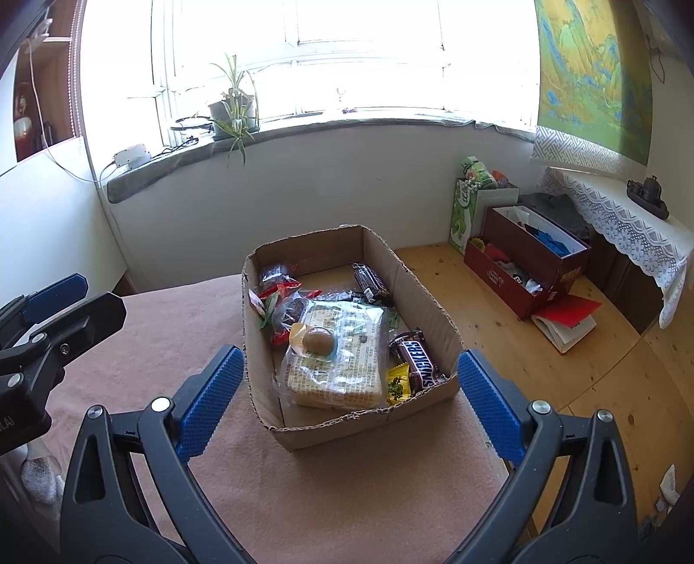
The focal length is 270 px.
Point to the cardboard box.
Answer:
(430, 304)

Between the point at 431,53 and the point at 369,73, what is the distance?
413 millimetres

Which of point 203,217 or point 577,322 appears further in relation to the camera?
point 203,217

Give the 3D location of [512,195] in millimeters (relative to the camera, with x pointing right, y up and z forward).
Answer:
(527, 255, 719)

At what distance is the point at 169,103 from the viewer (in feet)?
3.167

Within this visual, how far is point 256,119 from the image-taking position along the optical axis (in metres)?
0.596

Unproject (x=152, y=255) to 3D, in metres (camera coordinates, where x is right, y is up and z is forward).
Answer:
(-0.653, 0.063, 0.710)

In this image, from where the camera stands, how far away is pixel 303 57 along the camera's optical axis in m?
1.023

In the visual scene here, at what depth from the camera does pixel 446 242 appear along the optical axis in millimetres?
923

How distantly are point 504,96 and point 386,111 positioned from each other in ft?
2.998

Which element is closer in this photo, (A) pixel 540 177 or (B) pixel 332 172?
(B) pixel 332 172

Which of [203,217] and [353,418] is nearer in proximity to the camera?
[353,418]

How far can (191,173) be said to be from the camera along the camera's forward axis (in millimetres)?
614

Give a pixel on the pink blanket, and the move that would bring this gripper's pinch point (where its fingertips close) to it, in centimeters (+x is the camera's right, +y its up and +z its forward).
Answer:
(182, 330), offset (-23.0, -4.1, 18.3)

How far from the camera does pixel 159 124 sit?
999 millimetres

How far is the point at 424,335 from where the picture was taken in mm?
260

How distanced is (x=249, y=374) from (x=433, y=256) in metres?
0.770

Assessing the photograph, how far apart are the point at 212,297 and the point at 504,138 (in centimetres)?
95.0

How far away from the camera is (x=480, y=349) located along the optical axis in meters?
0.541
